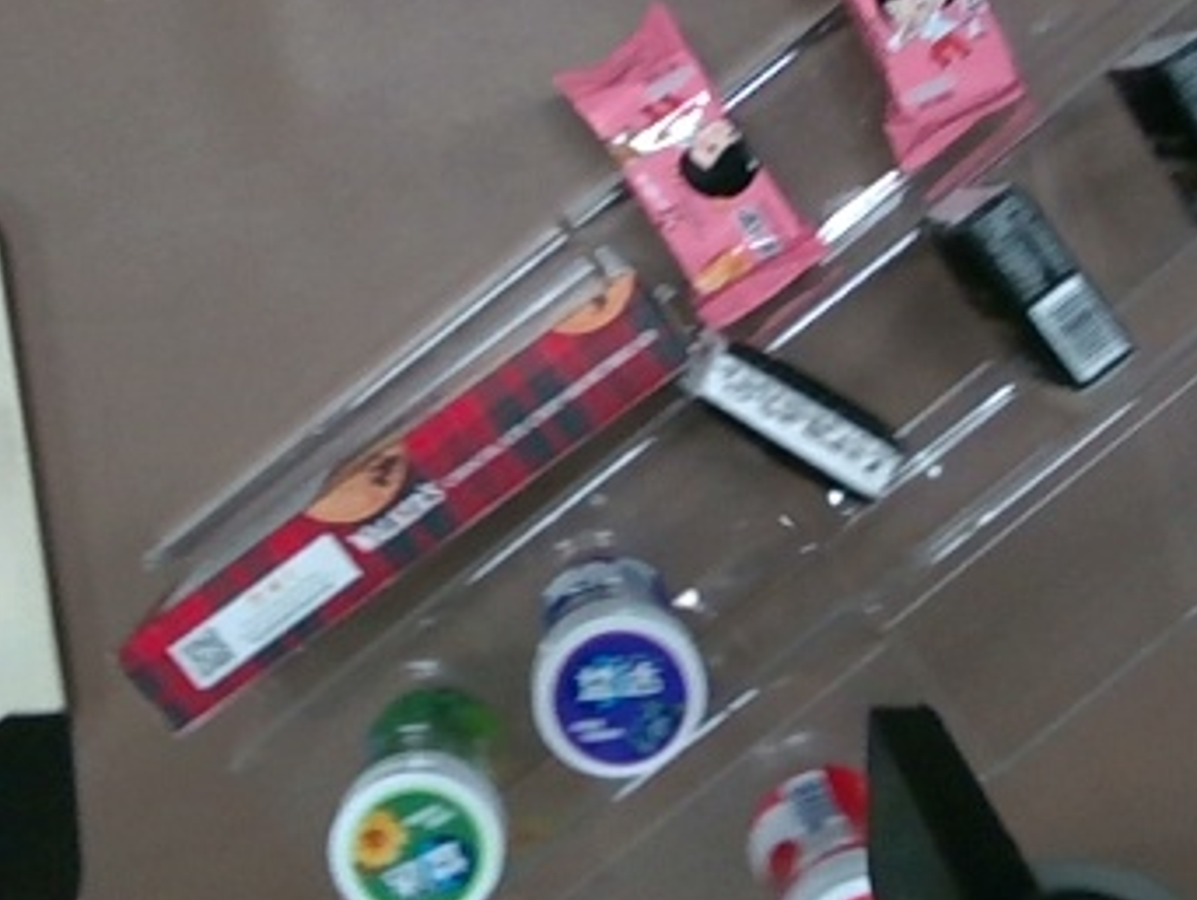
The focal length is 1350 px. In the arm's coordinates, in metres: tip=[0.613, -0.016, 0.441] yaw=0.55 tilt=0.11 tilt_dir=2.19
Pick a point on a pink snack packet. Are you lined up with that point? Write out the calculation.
Pink snack packet: pixel (719, 211)
Spot straight below the gripper: (555, 384)
Offset right in the image ≈ 0.065 m
Offset up in the image ≈ 0.061 m
Image right, in the arm's axes = (cos(yaw), sin(yaw)) = (cos(0.55), sin(0.55)) = (0.853, 0.523)
Image up, in the arm's axes = (-sin(yaw), cos(yaw)) = (-0.523, 0.853)
Move = offset right × image right + offset up × image up = 0.065 × (0.853, 0.523) + 0.061 × (-0.523, 0.853) = (0.024, 0.086) m
New position = tip + move = (0.613, -0.016) + (0.024, 0.086) = (0.637, 0.070) m
Distance to move = √(0.024² + 0.086²) = 0.089 m
Lined up (within 0.02 m)? 0.089 ≥ 0.02, so no
